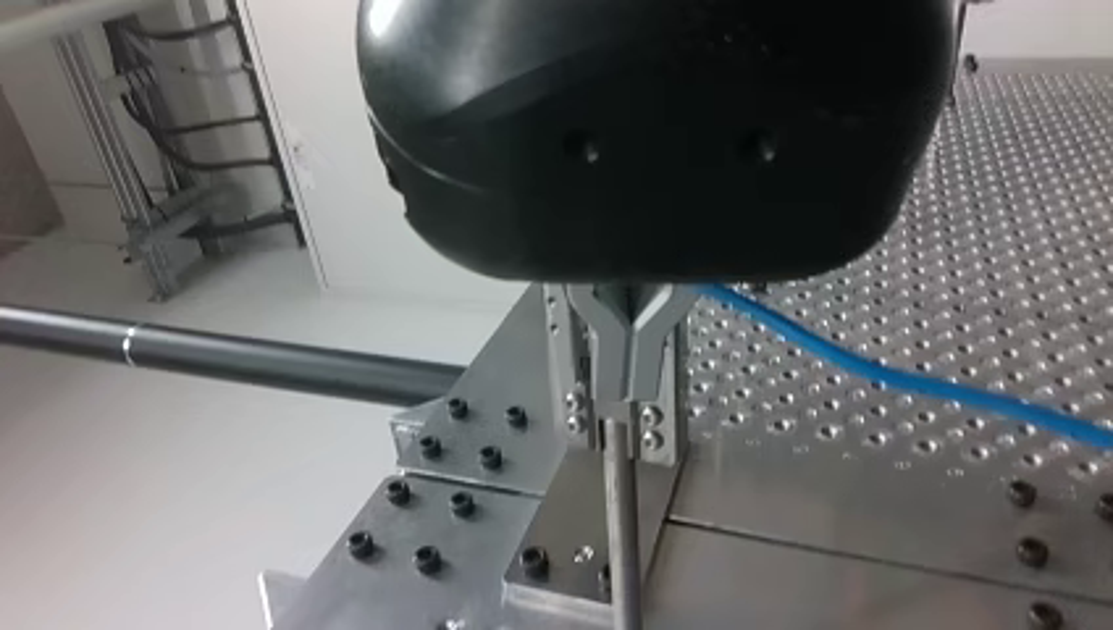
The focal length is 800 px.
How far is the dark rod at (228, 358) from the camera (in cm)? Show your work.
Real span ≈ 2.7 cm
Edges: (225, 379), (231, 338)
Span in the image = √((231 − 225)² + (379 − 338)²) = 41 px
Depth = focal length × real span ÷ span in the image = 800 × 2.7 ÷ 41 = 52.7 cm
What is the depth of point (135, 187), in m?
1.944
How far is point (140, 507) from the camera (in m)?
1.393
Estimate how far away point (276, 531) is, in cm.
132.3
